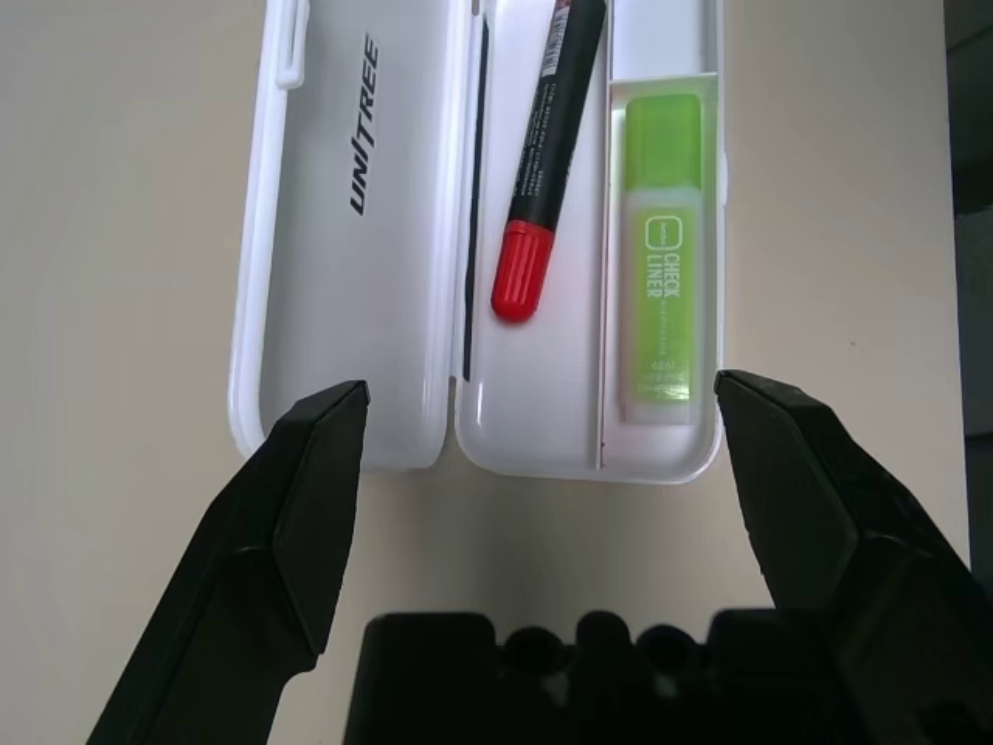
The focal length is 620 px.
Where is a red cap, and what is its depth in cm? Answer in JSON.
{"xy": [525, 252], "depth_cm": 20.7}
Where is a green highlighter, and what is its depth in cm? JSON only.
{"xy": [663, 128], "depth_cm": 20.7}
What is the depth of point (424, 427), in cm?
19.8
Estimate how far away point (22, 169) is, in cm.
27.1
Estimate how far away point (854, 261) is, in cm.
20.0
